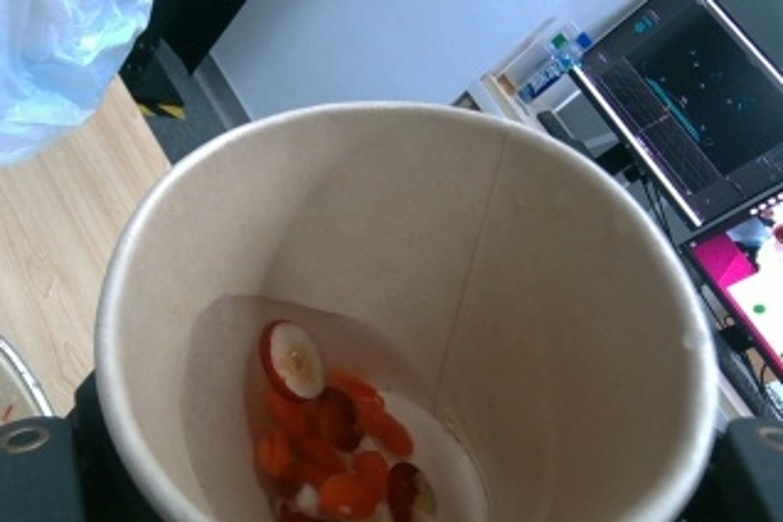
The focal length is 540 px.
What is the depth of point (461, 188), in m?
0.11
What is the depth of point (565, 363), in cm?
10.0
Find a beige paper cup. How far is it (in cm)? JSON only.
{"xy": [400, 225], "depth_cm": 12.7}
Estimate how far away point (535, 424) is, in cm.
11.5
